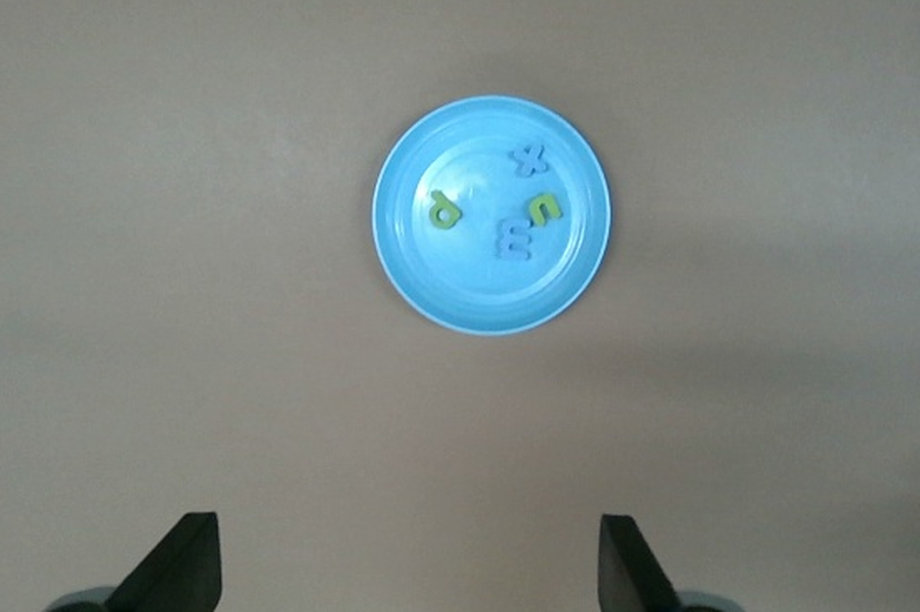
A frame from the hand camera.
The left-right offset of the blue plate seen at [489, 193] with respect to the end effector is 1.8 in right.
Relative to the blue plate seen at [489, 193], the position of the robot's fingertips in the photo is lower.
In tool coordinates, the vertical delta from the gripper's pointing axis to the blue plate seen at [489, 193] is 5.0 in up.
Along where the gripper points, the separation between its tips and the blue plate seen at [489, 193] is 16.0 in.
